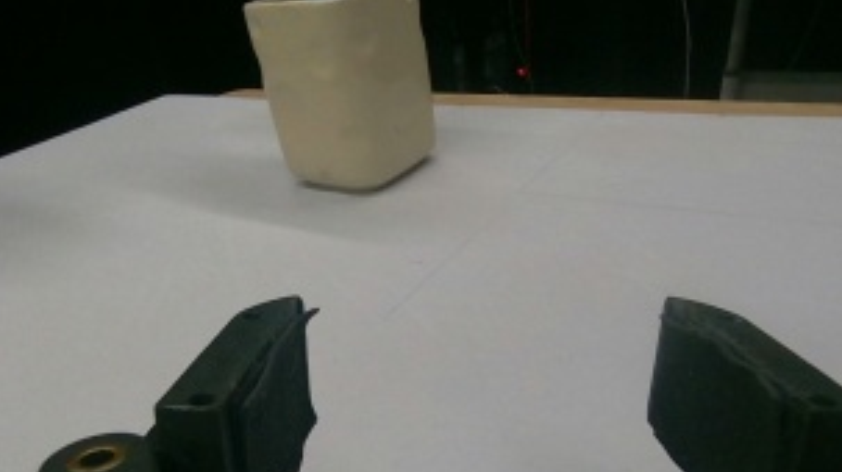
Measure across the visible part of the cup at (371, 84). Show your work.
Actual size: about 9.6 cm
Opposite edges: (269, 100), (428, 76)
Size in the image = sqrt((428 - 269)^2 + (100 - 76)^2) = 161 px
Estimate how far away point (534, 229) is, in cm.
30.1
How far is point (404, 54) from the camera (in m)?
0.344
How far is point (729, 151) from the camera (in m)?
0.348
